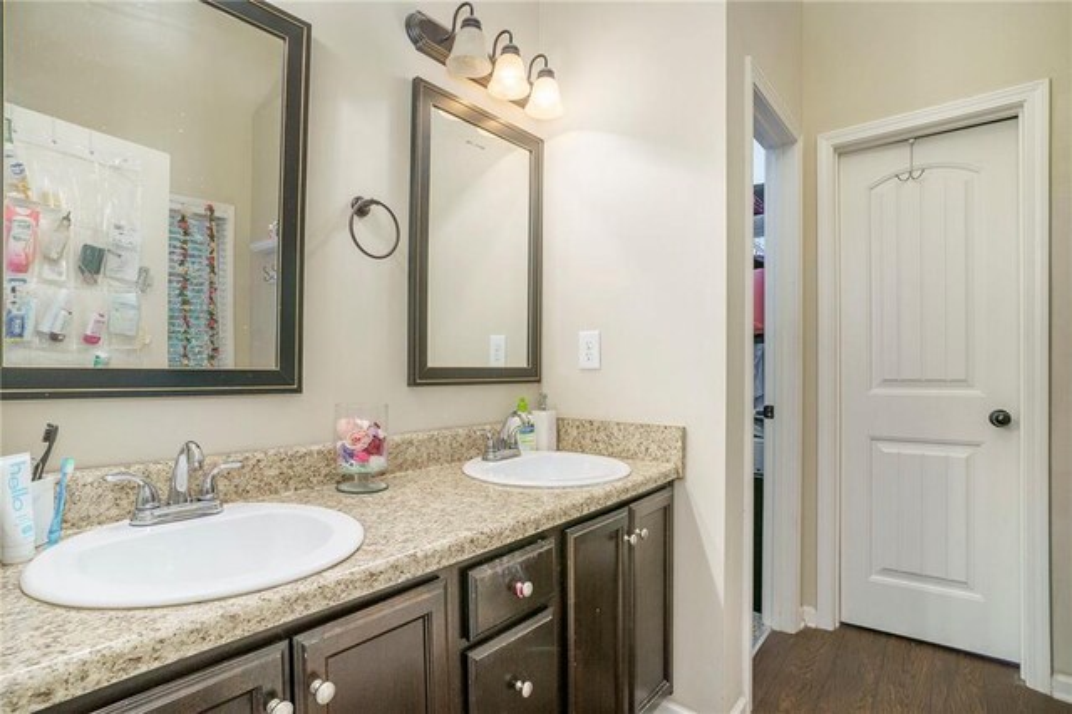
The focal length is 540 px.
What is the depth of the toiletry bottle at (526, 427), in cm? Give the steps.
Opposite edges: (524, 396), (528, 451)
True size across the view ≈ 17.4 cm
Size in pixels = √((528 - 524)² + (451 - 396)²) = 55 px
Distance = focal length × true size / size in pixels = 540 × 17.4 / 55 = 170.8 cm
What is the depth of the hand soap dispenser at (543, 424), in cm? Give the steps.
Opposite edges: (543, 391), (545, 451)
True size across the view ≈ 19.5 cm
Size in pixels = √((545 - 543)² + (451 - 391)²) = 60 px
Distance = focal length × true size / size in pixels = 540 × 19.5 / 60 = 175.5 cm
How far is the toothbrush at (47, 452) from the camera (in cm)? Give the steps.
Opposite edges: (53, 423), (36, 481)
True size across the view ≈ 9.8 cm
Size in pixels = √((53 - 36)² + (481 - 423)²) = 60 px
Distance = focal length × true size / size in pixels = 540 × 9.8 / 60 = 88.2 cm
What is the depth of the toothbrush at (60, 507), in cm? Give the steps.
Opposite edges: (68, 458), (52, 545)
True size across the view ≈ 14.0 cm
Size in pixels = √((68 - 52)² + (545 - 458)²) = 88 px
Distance = focal length × true size / size in pixels = 540 × 14.0 / 88 = 85.9 cm
